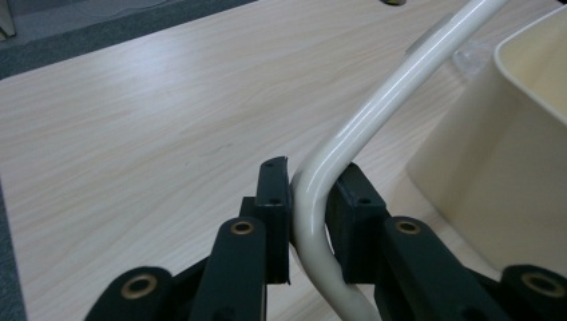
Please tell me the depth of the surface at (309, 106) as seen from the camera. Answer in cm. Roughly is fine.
About 34 cm from the camera.

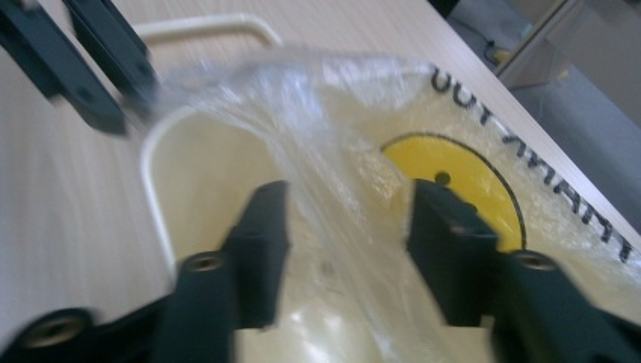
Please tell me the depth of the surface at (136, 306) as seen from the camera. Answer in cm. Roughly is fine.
About 20 cm from the camera.

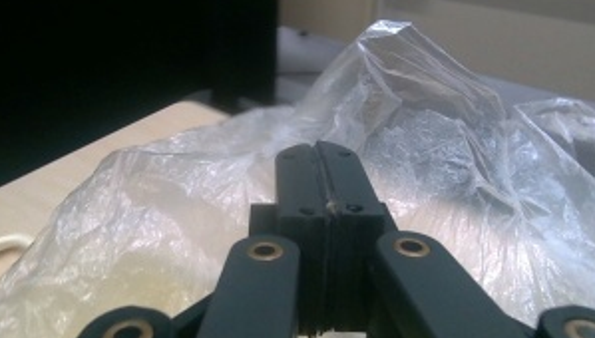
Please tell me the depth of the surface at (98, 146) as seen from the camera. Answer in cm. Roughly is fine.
About 56 cm from the camera.

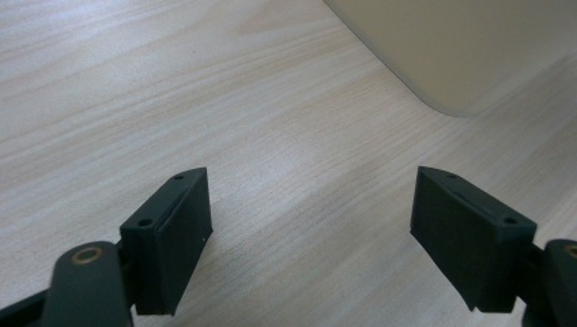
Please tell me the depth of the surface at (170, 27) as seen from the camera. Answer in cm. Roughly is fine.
About 15 cm from the camera.

